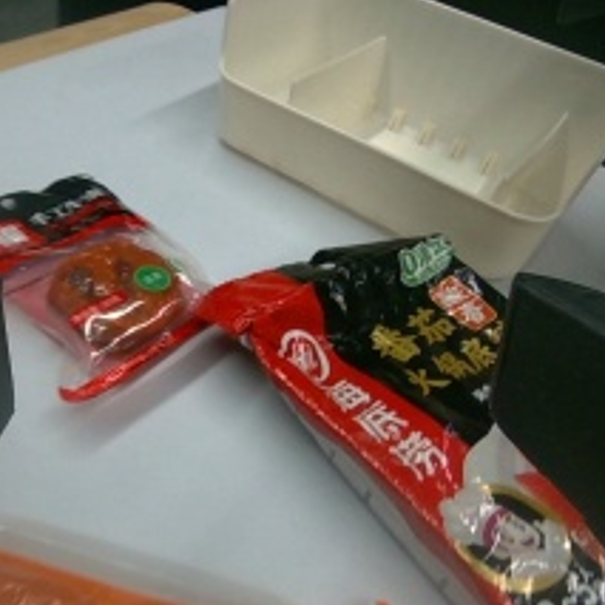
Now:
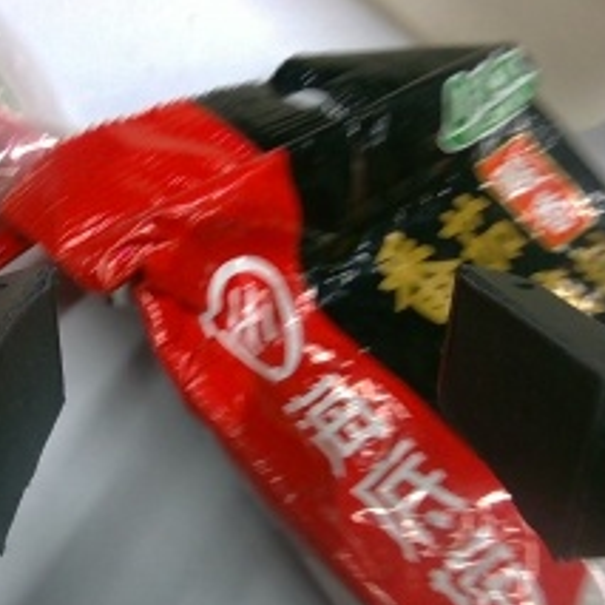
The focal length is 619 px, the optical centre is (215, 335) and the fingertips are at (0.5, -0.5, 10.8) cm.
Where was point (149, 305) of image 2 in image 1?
[256, 343]
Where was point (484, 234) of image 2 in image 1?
[432, 324]
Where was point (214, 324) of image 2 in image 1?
[285, 355]
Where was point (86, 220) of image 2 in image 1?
[227, 311]
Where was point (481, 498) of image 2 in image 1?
[415, 420]
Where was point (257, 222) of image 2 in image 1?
[303, 314]
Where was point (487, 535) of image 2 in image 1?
[418, 435]
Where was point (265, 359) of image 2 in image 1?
[311, 372]
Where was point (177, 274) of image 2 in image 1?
[266, 328]
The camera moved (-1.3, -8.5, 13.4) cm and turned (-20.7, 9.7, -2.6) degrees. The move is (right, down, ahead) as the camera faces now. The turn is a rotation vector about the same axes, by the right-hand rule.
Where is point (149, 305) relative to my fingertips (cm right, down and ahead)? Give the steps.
Match in image 1: (256, 343)
Lens distortion: small
Without the rotation = (256, 343) rotated by (20.7, -9.7, 2.6) degrees = (154, 109)
Disparity in y = 109 - 305 = -196 px
Pixels from centre = 109 - 335 = -226 px
Depth = (focal length * move down - pixels from centre * move ahead) / disparity = (619 * (-8.5) - (-226) * 13.4) / (-196) = (-5261.5 - (-3028.4)) / (-196) = -2233.1 / (-196) = 11.4 cm
Right of the camera = (x - centre x) * depth / focal length = (149 - 215) * 11.4 / 619 = -1.2 cm
Down from the camera = (y - centre y) * depth / focal length = (305 - 335) * 11.4 / 619 = -0.6 cm
Offset = (right, down, depth) - fingertips = (-1.2, -0.6, 11.4) - (0.5, -0.5, 10.8) = (-1.7, -0.1, 0.6) cm
Is that point where the fingertips would close? maybe
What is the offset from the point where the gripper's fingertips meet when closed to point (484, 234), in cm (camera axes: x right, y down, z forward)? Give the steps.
Match in image 1: (432, 324)
Lens distortion: small
Without the rotation = (432, 324) rotated by (20.7, -9.7, 2.6) degrees = (335, 102)
Disparity in x = 335 - 484 = -149 px
Pixels from centre = 335 - 215 = 120 px
Depth = (focal length * move right - pixels from centre * move ahead) / disparity = (619 * (-1.3) - 120 * 13.4) / (-149) = (-804.7 - 1608) / (-149) = -2412.7 / (-149) = 16.2 cm
Right of the camera = (x - centre x) * depth / focal length = (484 - 215) * 16.2 / 619 = 7.0 cm
Down from the camera = (y - centre y) * depth / focal length = (234 - 335) * 16.2 / 619 = -2.6 cm
Offset = (right, down, depth) - fingertips = (7.0, -2.6, 16.2) - (0.5, -0.5, 10.8) = (6.5, -2.1, 5.4) cm
Is that point where the fingertips would close? no
